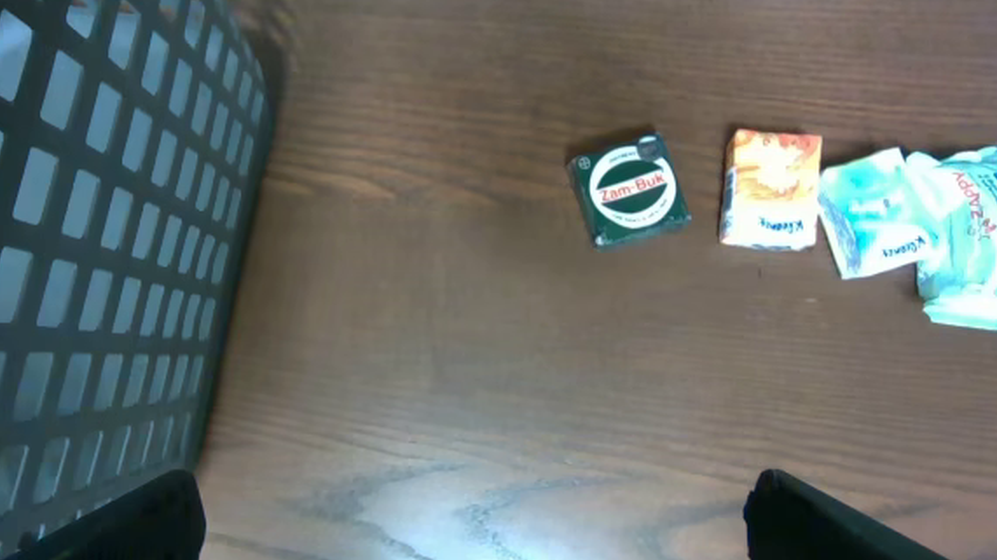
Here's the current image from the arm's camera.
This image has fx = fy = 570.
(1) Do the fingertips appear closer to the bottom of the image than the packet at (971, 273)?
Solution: Yes
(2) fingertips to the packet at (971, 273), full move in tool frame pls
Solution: Right: 30.6 cm, down: 6.1 cm and forward: 24.4 cm
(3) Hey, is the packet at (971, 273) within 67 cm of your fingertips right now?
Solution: Yes
